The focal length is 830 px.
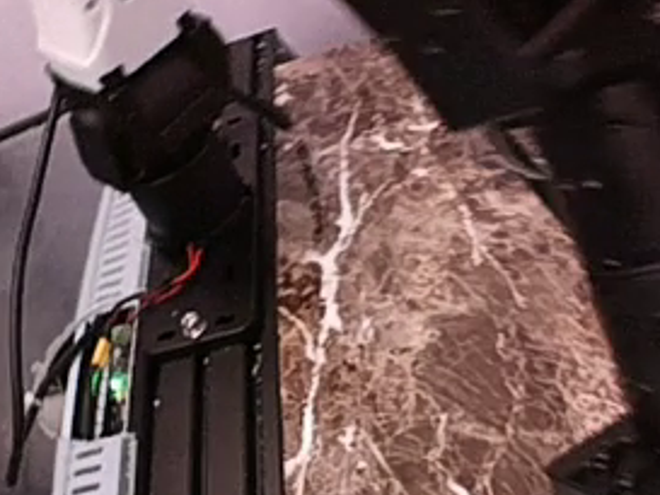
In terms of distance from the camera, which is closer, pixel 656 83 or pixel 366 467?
pixel 656 83

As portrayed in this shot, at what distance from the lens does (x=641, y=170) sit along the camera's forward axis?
184 millimetres

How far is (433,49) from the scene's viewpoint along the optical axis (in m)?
0.179

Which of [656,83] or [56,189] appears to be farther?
[56,189]

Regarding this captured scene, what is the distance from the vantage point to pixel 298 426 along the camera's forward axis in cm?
39.0

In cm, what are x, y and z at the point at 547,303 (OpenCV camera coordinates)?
(10.6, 2.6, 39.5)

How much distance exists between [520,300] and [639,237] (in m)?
0.212

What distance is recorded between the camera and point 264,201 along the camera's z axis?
513 millimetres

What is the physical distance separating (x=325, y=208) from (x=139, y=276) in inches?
4.74

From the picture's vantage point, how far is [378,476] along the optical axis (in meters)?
0.358

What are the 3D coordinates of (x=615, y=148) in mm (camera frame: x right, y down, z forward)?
(65, -24, 184)

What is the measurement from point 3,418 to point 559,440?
314 mm

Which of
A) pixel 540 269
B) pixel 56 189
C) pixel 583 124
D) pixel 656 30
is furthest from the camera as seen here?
pixel 56 189

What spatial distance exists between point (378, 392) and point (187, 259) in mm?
150

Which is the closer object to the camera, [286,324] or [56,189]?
[286,324]

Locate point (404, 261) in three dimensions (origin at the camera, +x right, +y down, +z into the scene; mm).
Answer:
(40, 8, 443)

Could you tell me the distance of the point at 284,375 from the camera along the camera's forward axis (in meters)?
0.414

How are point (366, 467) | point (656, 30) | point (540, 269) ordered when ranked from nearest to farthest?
point (656, 30) → point (366, 467) → point (540, 269)

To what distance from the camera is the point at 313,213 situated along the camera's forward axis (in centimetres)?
49.1

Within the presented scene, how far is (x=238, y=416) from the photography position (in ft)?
1.330

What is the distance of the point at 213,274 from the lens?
0.467m

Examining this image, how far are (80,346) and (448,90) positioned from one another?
347mm

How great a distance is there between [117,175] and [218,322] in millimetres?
96
